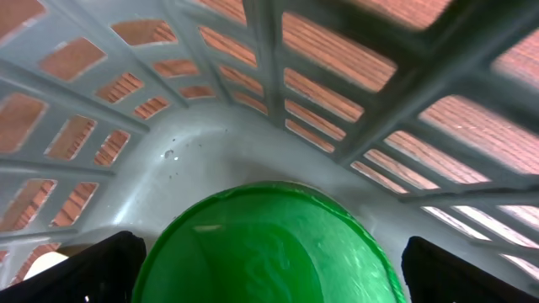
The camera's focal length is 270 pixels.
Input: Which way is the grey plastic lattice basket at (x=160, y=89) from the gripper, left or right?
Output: left
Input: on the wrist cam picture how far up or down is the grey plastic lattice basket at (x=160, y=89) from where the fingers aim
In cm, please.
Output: 4.1 centimetres up
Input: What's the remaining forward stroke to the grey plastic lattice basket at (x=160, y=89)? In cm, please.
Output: ~6.3 centimetres
